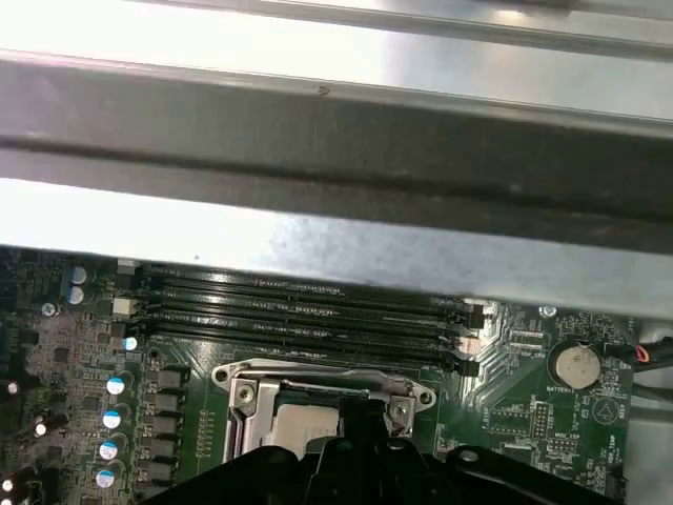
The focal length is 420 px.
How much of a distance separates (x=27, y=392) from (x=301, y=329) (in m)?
0.13

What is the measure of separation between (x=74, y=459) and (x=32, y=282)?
84 mm

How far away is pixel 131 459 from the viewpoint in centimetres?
19.0

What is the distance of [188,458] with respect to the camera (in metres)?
0.19

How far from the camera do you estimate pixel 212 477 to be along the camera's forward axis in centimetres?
9.5

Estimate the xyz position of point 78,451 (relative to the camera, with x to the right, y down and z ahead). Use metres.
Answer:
(-0.117, 0.089, 0.189)

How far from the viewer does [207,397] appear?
0.19 meters

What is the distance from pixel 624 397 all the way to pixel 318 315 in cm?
14.7

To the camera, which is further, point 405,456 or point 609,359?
point 609,359

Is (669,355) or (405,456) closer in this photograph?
(405,456)

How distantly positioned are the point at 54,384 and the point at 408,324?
0.540 ft

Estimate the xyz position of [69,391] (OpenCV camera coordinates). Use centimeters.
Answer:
(-12.1, 6.2, 19.0)

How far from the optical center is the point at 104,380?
19.0cm

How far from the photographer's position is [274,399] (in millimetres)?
185

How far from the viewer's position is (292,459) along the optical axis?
107 millimetres

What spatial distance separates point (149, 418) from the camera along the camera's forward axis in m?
0.19

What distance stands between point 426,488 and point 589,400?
0.14 metres

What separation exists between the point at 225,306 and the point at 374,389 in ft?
0.25

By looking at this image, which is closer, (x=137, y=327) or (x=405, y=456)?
(x=405, y=456)

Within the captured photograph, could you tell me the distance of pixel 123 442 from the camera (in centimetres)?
18.8

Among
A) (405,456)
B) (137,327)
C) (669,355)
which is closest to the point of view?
(405,456)

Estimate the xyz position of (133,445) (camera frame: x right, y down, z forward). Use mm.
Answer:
(-92, 86, 190)

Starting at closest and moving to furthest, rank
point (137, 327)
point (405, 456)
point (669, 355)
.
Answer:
point (405, 456) → point (137, 327) → point (669, 355)
